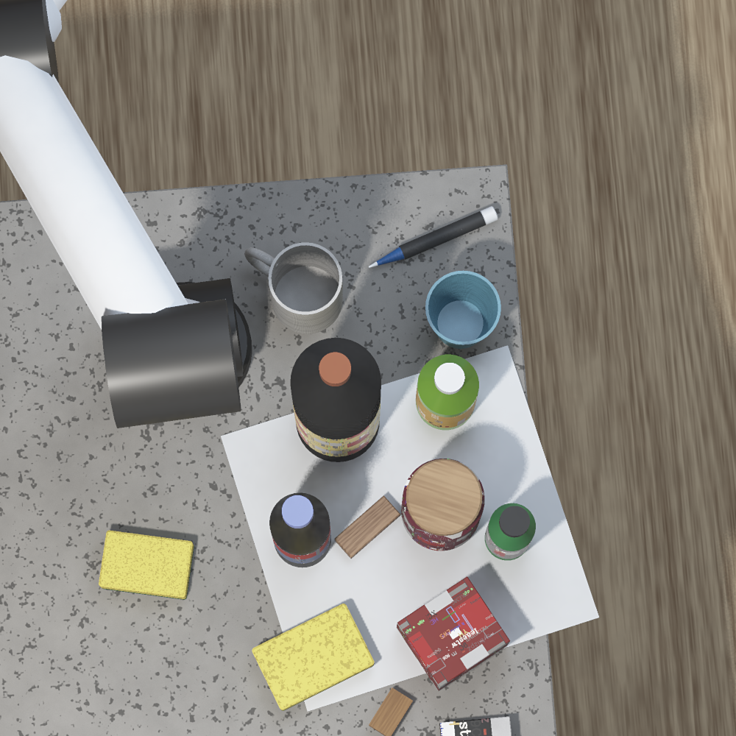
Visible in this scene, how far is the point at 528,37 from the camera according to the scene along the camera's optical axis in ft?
11.784

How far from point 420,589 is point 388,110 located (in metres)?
0.921

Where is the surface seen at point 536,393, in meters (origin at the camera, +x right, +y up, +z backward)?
(0.215, -0.032, -3.508)

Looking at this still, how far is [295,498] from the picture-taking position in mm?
2631

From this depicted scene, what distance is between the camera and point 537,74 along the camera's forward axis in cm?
358.3

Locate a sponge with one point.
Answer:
(313,656)

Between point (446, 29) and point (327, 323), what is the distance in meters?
0.832

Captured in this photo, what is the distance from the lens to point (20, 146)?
2526mm

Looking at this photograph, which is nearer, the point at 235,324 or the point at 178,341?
the point at 178,341

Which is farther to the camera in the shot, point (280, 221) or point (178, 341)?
point (280, 221)

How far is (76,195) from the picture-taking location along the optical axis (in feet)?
8.165

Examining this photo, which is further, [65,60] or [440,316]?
[65,60]

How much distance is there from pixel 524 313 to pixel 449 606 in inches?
32.27

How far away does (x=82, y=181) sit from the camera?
8.187ft

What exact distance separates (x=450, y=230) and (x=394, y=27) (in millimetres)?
758

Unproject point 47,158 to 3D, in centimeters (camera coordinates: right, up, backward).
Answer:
(-29.3, 19.1, -250.9)

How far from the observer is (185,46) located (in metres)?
3.588

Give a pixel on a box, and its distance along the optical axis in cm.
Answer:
(453, 634), 277.2 cm

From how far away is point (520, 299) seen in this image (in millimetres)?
3529
